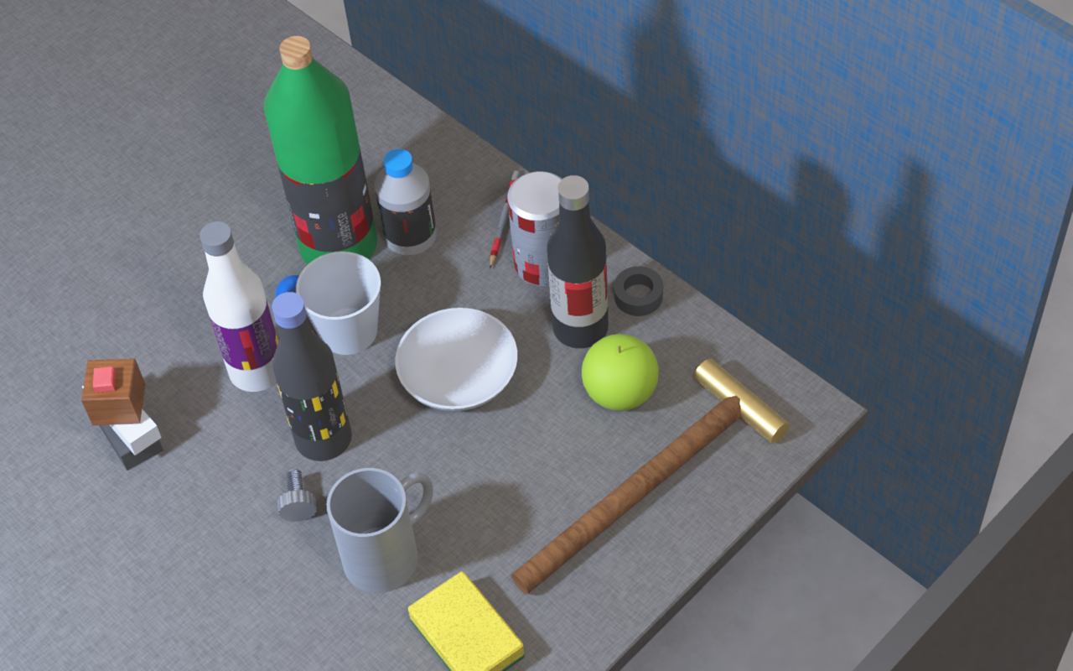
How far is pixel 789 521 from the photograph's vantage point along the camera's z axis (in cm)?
287.9

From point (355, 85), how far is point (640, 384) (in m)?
0.579

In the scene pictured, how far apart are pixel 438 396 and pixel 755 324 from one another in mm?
828

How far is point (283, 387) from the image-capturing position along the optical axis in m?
1.822

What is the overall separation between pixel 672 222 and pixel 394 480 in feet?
3.237

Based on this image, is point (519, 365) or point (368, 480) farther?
point (519, 365)

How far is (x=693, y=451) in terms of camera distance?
1.884 m

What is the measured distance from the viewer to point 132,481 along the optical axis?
1918 millimetres

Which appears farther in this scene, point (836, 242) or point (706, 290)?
point (706, 290)

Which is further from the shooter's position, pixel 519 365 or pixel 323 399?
pixel 519 365

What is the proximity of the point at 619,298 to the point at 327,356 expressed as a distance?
1.152ft

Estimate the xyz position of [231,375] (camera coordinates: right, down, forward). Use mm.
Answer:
(-321, 42, 1965)

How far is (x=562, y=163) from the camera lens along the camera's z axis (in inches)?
109.40

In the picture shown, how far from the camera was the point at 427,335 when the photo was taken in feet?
6.513

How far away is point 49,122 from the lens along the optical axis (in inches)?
87.12

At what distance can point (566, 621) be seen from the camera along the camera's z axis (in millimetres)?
1801

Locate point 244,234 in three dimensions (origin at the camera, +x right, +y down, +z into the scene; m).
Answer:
(-0.329, -0.114, 2.099)

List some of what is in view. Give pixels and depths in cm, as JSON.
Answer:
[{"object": "bowl", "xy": [456, 359], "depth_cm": 198.1}, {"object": "cube", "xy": [117, 400], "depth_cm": 185.7}]
